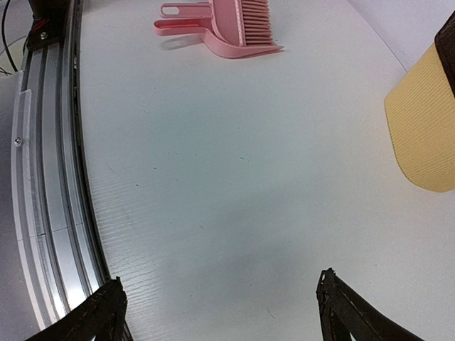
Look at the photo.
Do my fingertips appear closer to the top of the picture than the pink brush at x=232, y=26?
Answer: no
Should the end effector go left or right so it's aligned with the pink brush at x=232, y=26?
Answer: right
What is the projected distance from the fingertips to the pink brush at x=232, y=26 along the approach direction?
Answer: 332 millimetres
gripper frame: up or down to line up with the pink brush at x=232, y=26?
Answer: up
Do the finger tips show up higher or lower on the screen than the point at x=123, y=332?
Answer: higher
